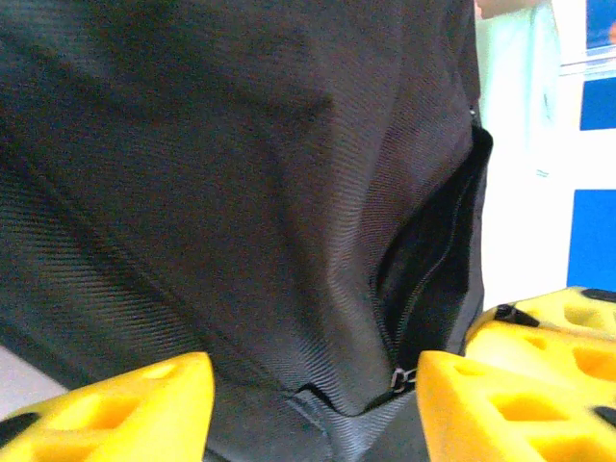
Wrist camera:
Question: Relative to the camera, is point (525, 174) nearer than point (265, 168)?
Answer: Nope

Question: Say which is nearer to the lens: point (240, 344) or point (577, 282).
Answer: Point (240, 344)

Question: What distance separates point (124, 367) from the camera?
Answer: 10.7 cm

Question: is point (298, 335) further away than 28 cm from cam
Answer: Nope

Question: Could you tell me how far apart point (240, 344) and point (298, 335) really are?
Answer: 1.9 cm

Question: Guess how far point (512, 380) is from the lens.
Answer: 7.4 cm

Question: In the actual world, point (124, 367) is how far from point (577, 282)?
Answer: 78.4 cm

